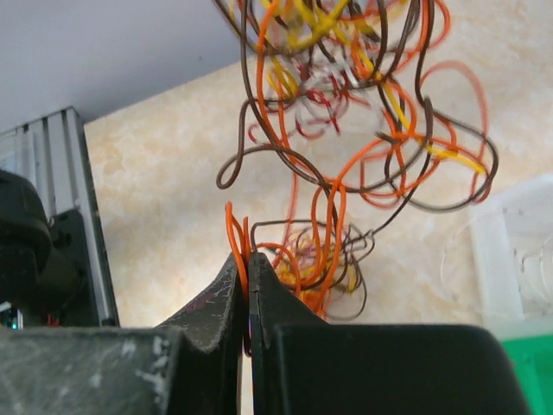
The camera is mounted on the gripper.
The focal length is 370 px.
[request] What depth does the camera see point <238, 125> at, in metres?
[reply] 0.484 m
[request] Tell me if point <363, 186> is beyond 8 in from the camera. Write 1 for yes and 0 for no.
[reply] 1
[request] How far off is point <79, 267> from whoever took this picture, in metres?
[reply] 0.381 m
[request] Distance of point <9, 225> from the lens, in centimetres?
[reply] 26.1 cm
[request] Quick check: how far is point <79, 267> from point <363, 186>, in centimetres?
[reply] 31.1 cm
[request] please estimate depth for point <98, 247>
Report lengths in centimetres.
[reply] 40.3 cm
